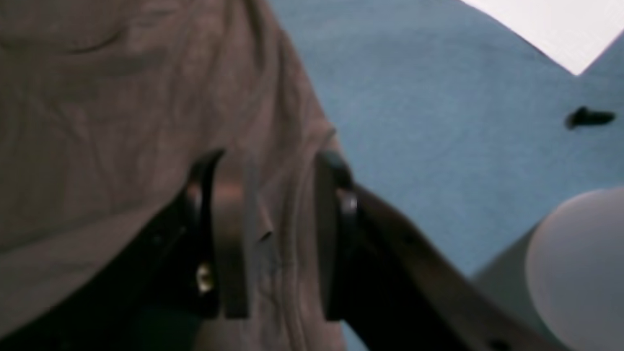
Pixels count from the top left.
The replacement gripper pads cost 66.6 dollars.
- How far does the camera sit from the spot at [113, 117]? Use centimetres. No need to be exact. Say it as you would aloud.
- Twenty-three centimetres
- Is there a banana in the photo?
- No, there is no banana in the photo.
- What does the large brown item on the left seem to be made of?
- It seems to be made of fabric.
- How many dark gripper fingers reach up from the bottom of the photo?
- There are two dark gripper fingers.
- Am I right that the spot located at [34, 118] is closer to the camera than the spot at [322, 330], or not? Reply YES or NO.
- NO
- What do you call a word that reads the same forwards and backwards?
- It is called a palindrome.
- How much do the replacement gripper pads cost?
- The replacement gripper pads cost 66.6 dollars.
